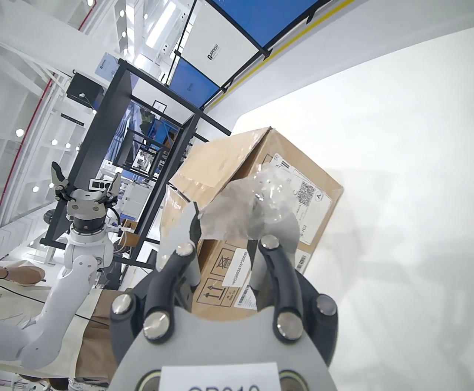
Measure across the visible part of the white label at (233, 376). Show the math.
Real size ≈ 3.4 cm
Opposite edges: (160, 376), (279, 376)
Apparent size = 279 - 160 = 119 px
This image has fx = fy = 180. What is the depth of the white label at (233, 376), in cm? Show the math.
Distance from the camera = focal length × real size / apparent size = 180 × 3.4 / 119 = 5.1 cm
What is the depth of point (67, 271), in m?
0.408
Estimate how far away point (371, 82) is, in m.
0.282
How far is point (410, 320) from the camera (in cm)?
15.3
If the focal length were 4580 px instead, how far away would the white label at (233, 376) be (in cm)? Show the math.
Distance from the camera = focal length × real size / apparent size = 4580 × 3.4 / 119 = 130.9 cm
